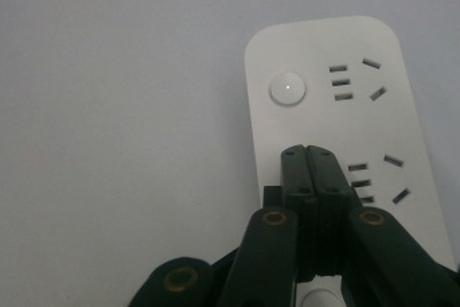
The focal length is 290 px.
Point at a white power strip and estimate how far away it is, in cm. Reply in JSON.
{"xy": [338, 125], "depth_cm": 11.6}
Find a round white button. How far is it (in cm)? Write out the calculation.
Location: (288, 89)
Endpoints: (269, 89), (305, 89)
Size in the image = 305 − 269 = 36 px
Actual size ≈ 1.5 cm
Depth = focal length × actual size / size in the image = 290 × 1.5 / 36 = 12.1 cm
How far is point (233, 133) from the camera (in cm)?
14.9
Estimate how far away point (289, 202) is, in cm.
7.3
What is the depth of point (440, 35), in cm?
16.3
